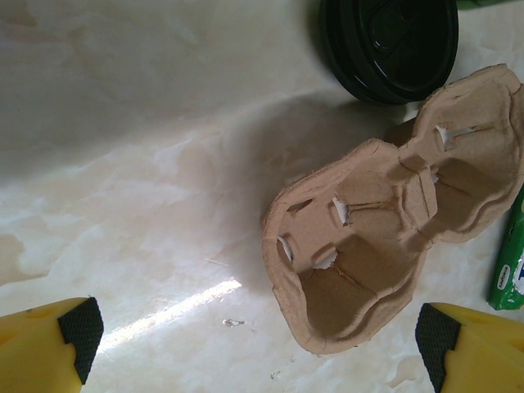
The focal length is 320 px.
Q: What lateral direction in this image must the black lid located at (x=388, y=45) travel to become aligned with the gripper?
A: Left
Q: Is the green packet located at (x=509, y=266) within a 75 cm straight-line reach from the fingertips of the gripper? Yes or no?
A: Yes
Q: Considering only straight-line distance, is the brown pulp cup carrier located at (x=385, y=237) within 30 cm of the gripper's fingertips? Yes or no?
A: Yes
